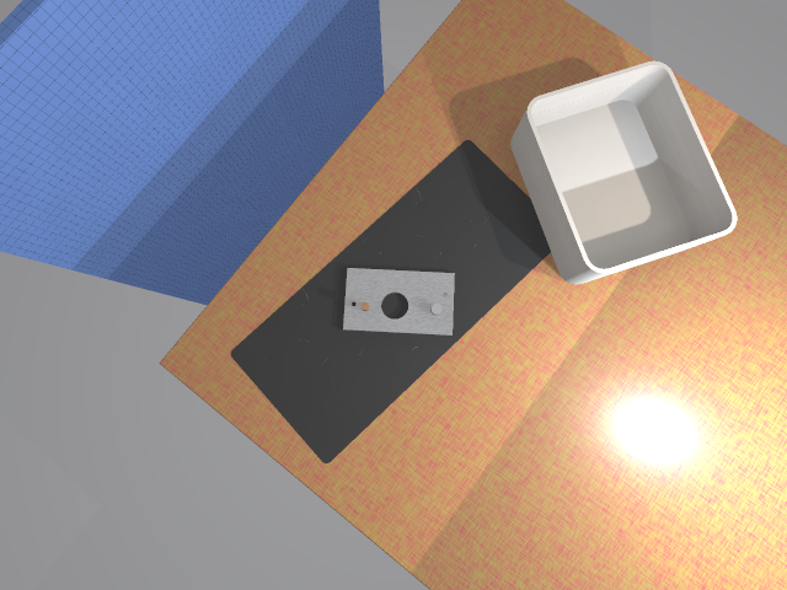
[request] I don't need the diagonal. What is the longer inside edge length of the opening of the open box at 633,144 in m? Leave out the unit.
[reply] 0.252
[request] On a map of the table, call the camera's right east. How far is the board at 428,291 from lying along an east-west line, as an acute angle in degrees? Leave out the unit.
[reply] 3
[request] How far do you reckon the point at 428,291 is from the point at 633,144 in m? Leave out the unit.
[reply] 0.401
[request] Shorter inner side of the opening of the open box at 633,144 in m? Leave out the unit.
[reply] 0.204
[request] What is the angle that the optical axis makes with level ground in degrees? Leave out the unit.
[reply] 82
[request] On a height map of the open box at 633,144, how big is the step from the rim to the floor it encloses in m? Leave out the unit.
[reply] 0.084
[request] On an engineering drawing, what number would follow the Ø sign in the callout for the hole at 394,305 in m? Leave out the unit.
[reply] 0.041
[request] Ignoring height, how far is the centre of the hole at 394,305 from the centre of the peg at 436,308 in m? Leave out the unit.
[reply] 0.061
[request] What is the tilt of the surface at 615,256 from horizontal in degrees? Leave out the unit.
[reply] 0
